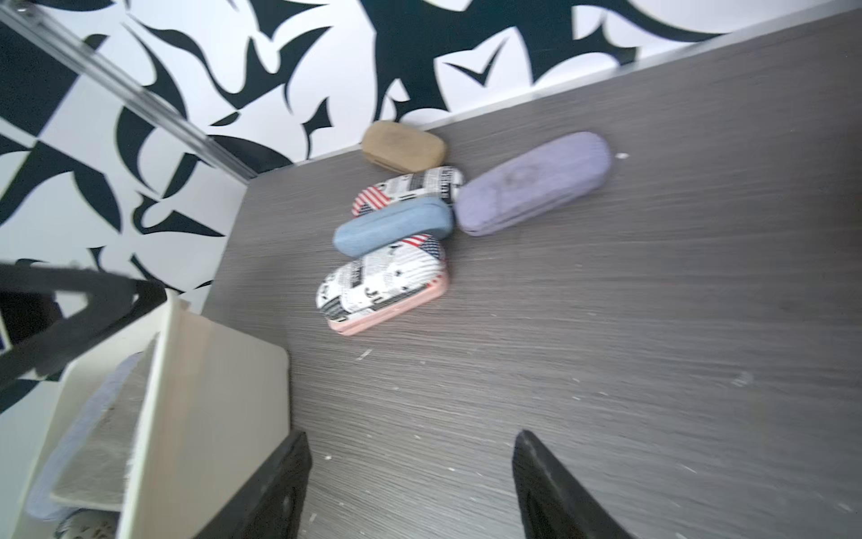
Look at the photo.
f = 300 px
**would 0.5 m of forward travel leave the gripper short of the blue case near (x=420, y=216)**
No

**For the blue case near (x=420, y=216), what's the left/right correction for the gripper? Give it in m.**
0.003 to the right

**For the fingers to point straight at the lilac case near (x=540, y=180), how much horizontal and vertical travel is needed? Give it in m.**
0.126 to the right, 0.028 up

**How deep is the lilac case near (x=540, y=180) relative to the fingertips, in the gripper's pointing direction? Give it in m.**
0.256

**Give the straight-line distance between the flag-print case near (x=399, y=276) and the tool tip. Give it in m.**
0.227

